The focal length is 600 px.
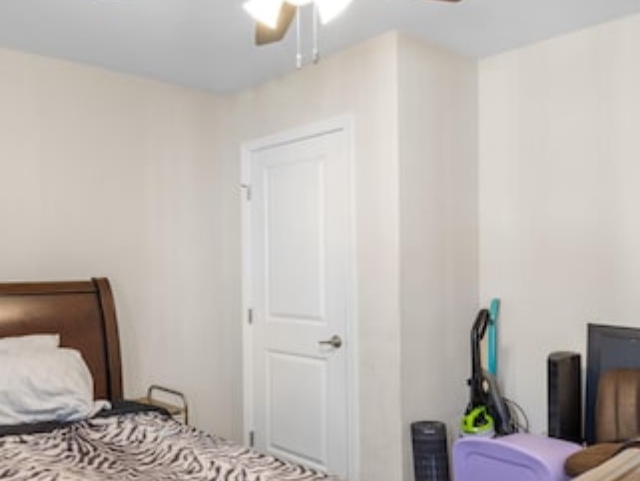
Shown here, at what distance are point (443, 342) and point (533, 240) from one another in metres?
0.67

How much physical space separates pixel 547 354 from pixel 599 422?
1.45 ft

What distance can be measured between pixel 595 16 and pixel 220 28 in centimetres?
166

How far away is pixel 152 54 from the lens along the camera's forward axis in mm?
3076

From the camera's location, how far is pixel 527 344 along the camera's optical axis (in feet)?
10.6

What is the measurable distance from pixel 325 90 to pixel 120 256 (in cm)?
144

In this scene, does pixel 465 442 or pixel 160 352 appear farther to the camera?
pixel 160 352

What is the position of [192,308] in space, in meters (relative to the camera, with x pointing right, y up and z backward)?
(-0.79, -0.42, -3.63)

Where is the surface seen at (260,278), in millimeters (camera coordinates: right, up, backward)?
(-378, -234, -3685)

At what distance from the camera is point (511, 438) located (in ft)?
9.09

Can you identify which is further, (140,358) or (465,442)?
(140,358)

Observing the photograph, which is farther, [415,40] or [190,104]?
[190,104]

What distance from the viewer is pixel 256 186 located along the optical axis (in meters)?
3.71

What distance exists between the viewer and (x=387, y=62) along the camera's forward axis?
3.01 meters

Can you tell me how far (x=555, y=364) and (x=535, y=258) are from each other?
0.57 m

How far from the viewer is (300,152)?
3454mm

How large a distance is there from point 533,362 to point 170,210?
2131 millimetres

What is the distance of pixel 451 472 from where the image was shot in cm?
306

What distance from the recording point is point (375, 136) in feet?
10.0

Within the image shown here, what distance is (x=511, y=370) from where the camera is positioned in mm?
3292

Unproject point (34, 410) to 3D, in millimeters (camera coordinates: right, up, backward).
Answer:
(-1122, -667, -2191)
